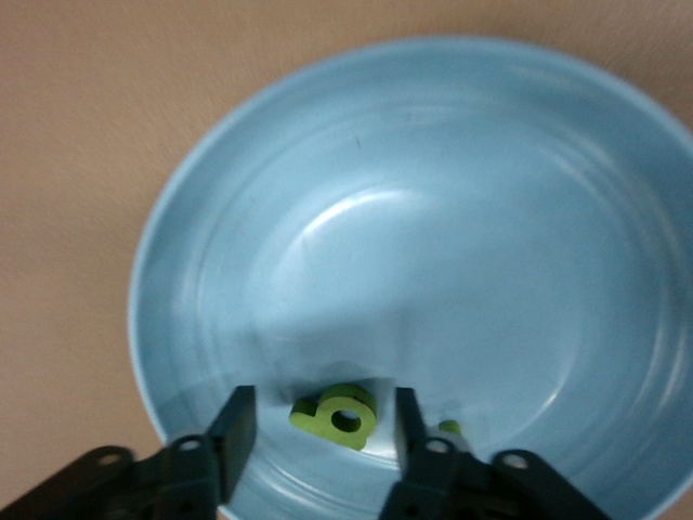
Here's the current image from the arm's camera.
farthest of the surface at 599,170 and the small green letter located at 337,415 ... small green letter located at 337,415
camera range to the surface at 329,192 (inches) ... 5.7
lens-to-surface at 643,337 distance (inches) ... 5.7
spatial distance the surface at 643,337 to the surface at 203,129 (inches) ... 6.7
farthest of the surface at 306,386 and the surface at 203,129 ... surface at 306,386
